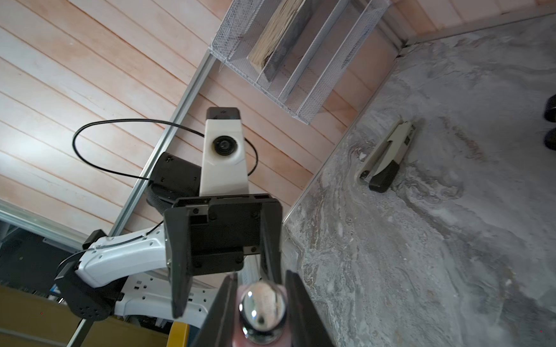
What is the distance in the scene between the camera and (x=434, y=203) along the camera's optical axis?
359 mm

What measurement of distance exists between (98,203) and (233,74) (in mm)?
548

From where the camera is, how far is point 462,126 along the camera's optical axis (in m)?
0.379

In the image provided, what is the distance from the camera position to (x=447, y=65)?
45.8 cm

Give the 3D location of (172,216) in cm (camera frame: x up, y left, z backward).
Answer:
(-3.2, 8.5, -16.6)

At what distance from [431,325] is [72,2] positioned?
88.5cm

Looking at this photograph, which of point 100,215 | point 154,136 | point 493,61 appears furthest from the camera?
point 100,215

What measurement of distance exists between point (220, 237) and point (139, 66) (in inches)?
21.73

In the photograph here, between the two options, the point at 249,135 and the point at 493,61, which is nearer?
the point at 493,61

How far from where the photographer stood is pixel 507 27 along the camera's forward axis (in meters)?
0.393

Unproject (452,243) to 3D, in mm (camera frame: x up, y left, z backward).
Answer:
(-91, -240, -318)

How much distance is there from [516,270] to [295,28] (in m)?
0.512

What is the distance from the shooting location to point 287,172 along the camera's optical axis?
70.4 cm

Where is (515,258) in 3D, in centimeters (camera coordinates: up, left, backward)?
(-8.9, -26.7, -26.6)

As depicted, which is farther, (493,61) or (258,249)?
(493,61)

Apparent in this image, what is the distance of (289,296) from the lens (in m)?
0.081

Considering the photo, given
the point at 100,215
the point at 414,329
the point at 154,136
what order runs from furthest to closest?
the point at 100,215 → the point at 154,136 → the point at 414,329

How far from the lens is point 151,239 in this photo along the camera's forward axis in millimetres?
320

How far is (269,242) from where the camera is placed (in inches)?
6.70

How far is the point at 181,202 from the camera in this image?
182mm

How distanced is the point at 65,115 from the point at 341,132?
78.5 centimetres

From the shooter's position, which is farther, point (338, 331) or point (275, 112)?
point (275, 112)

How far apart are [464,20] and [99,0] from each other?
82.2 cm
